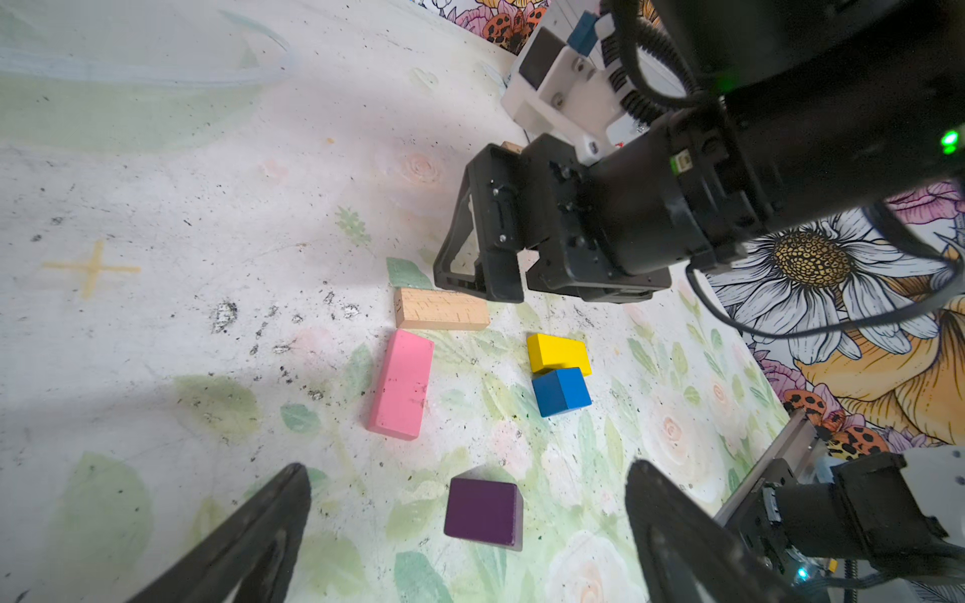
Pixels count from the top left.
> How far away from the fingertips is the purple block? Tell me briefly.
Distance from the fingertips to the purple block: 0.128 m.
